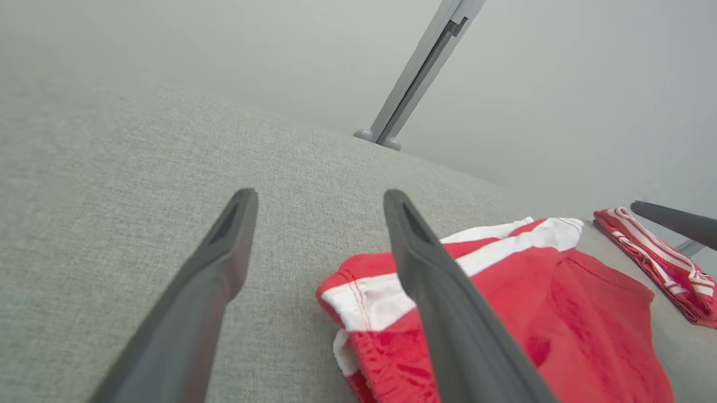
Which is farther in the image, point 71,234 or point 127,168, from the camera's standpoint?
point 127,168

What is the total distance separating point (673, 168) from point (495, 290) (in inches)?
37.17

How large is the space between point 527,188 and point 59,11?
1.041 m

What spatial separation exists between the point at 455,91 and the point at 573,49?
0.225 meters

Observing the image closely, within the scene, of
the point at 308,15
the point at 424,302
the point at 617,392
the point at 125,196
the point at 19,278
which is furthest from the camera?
the point at 308,15

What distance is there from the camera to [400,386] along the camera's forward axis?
149mm

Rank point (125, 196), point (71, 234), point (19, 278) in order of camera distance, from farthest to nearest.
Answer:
point (125, 196)
point (71, 234)
point (19, 278)

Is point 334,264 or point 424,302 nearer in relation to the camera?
point 424,302

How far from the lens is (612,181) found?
2.859ft

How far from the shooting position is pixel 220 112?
307mm

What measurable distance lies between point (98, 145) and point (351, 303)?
200 millimetres

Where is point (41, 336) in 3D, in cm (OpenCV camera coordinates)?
(-13.3, 5.8, 12.8)

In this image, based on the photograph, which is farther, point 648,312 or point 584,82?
point 584,82

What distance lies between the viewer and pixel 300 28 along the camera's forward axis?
543 millimetres

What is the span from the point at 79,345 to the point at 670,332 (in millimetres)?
502

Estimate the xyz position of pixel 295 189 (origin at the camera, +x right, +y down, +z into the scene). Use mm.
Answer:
(-50, -10, 260)

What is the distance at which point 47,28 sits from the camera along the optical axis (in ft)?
1.608

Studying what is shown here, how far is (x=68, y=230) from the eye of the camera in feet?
0.530

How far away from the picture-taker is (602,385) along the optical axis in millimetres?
231

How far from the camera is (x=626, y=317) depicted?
0.309 metres

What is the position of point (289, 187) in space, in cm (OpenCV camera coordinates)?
(-5.5, -1.1, 25.9)

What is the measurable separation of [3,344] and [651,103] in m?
1.014

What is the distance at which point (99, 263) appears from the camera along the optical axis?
158mm
